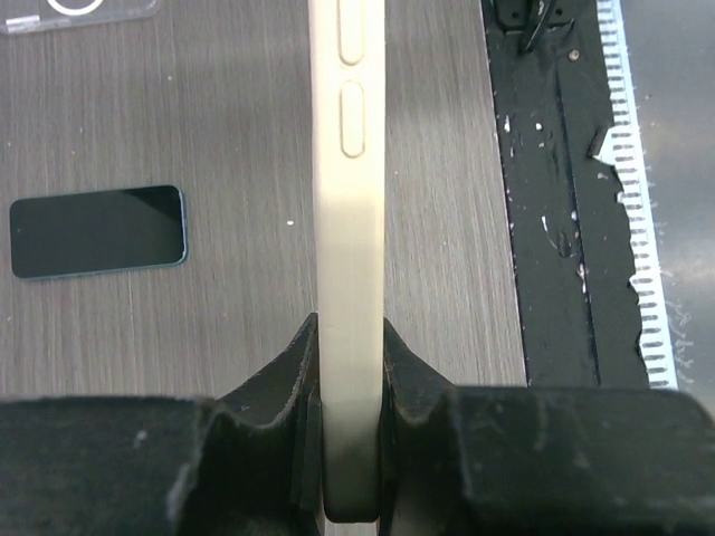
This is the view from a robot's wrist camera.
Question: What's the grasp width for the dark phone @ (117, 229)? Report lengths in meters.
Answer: ~0.069 meters

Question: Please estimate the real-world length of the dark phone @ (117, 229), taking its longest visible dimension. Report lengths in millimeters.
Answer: ~147 millimeters

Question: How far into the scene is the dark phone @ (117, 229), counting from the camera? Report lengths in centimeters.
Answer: ~37.2 centimeters

